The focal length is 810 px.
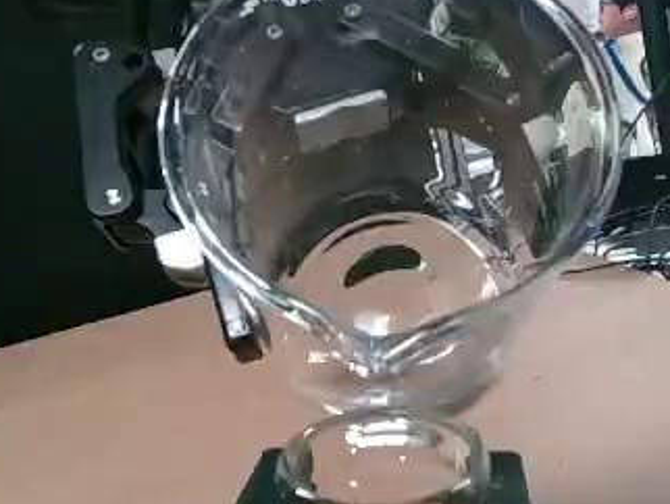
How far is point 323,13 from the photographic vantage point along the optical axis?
201 mm

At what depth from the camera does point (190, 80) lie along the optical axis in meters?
0.195

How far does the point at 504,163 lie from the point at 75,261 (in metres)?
1.243

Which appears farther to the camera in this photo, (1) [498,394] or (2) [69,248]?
(2) [69,248]

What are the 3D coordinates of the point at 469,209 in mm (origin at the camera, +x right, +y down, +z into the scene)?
(35, -11, 205)

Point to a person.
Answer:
(621, 1)

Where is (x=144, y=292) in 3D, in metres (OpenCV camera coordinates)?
(-0.307, 0.065, 1.380)

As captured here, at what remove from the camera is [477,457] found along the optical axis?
0.449 feet

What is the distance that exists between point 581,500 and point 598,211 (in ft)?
1.169

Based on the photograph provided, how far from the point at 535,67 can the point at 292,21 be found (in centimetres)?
6.2

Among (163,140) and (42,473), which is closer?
(163,140)

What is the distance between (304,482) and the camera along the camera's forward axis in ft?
0.448

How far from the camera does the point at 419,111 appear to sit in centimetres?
20.6

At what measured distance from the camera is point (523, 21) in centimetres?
18.5

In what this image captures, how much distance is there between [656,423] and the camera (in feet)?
1.785

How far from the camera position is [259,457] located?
2.245ft

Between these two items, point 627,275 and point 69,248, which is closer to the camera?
point 627,275

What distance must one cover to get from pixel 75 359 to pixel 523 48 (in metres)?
1.077
